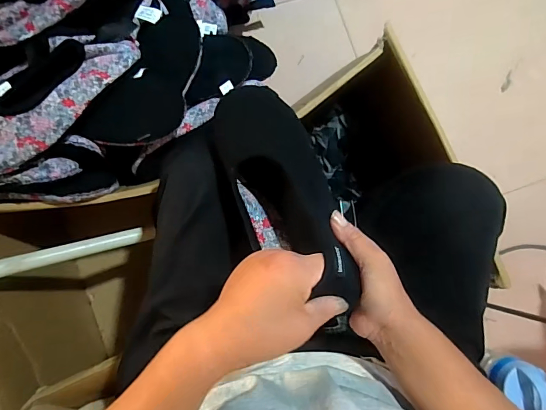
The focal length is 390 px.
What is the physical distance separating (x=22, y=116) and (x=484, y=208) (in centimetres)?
59.1

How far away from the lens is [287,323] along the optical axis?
0.30 metres

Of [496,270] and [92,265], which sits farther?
[92,265]

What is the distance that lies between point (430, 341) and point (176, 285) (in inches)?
10.65

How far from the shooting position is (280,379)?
1.279 feet

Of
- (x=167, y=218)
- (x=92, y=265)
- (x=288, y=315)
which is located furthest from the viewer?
(x=92, y=265)

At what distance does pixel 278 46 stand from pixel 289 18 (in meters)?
0.08

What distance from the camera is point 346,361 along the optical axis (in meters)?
0.42

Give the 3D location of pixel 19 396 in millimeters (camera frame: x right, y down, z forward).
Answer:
(-371, 280, 590)

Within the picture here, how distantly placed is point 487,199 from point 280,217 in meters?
0.27

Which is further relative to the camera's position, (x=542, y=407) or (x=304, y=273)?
(x=542, y=407)

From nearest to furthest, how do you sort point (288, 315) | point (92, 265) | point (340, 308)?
1. point (288, 315)
2. point (340, 308)
3. point (92, 265)

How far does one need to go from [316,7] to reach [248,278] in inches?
33.59

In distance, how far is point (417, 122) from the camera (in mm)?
616

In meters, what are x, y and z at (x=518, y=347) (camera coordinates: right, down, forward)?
(0.551, 0.320, 0.850)

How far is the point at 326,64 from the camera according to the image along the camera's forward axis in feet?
3.00

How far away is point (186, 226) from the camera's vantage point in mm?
441

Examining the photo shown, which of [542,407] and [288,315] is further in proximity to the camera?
[542,407]

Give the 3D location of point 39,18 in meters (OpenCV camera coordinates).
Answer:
(-0.313, -0.251, 0.540)

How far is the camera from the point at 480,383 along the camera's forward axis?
1.160 feet

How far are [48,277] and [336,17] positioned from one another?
0.86 metres

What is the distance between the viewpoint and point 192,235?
0.44 m

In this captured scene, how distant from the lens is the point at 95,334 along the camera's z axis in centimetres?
82.9
